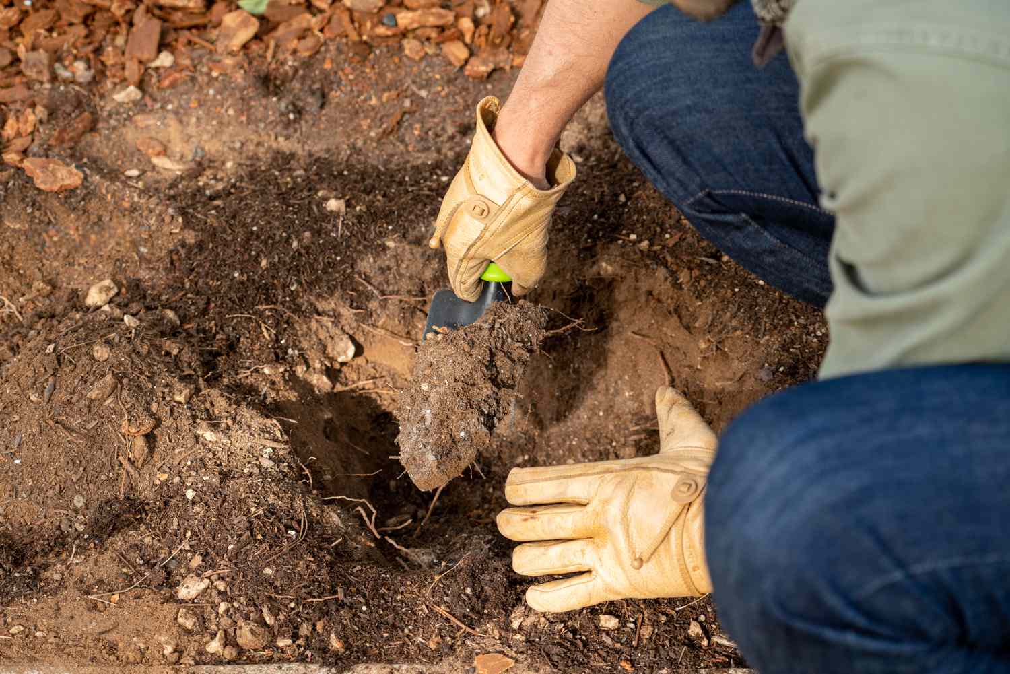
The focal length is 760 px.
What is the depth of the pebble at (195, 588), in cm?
156.4
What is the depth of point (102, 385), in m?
1.782
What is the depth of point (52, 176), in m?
2.277
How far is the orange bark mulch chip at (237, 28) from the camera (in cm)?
258.2
